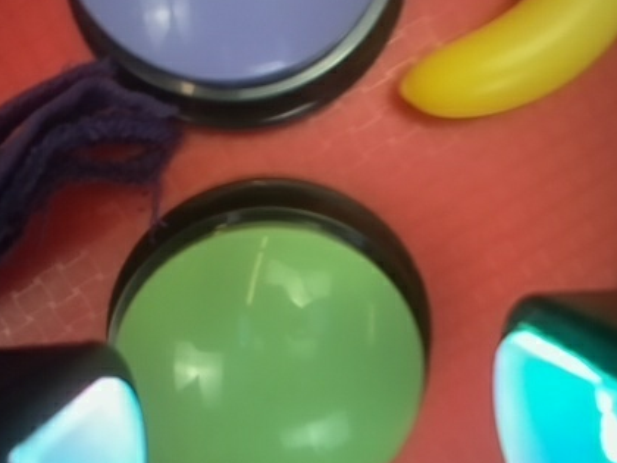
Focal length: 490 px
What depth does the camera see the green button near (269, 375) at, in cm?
10.7cm from the camera.

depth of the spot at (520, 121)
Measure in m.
Around 0.133m.

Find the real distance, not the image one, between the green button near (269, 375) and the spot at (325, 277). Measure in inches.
Around 1.0in, point to point.

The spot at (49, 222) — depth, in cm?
That's 13.1cm.

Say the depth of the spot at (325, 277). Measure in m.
The spot at (325, 277) sits about 0.105m away.

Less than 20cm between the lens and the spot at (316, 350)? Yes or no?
Yes.

